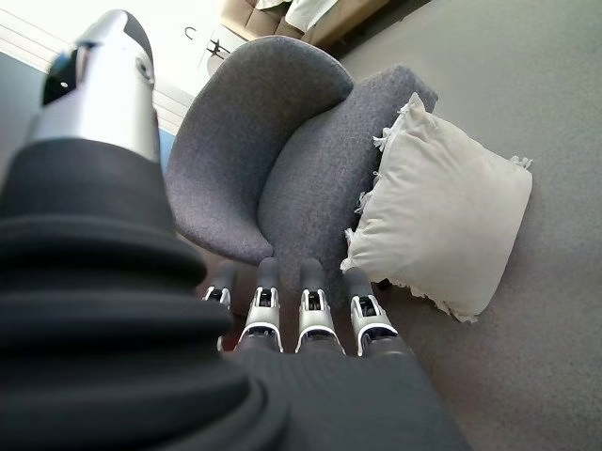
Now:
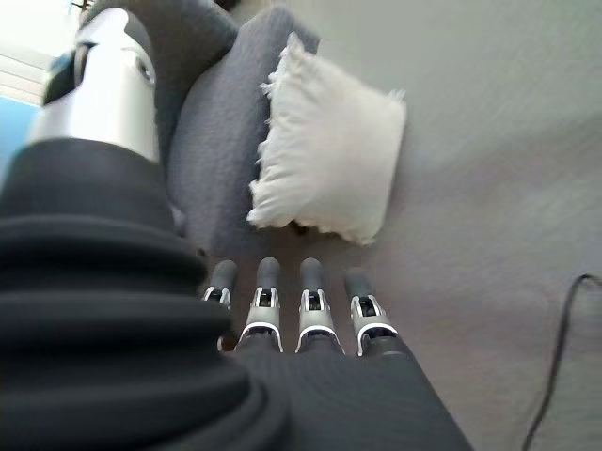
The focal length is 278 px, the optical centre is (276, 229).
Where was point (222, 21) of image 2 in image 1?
[343, 75]
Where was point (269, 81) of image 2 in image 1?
[383, 134]
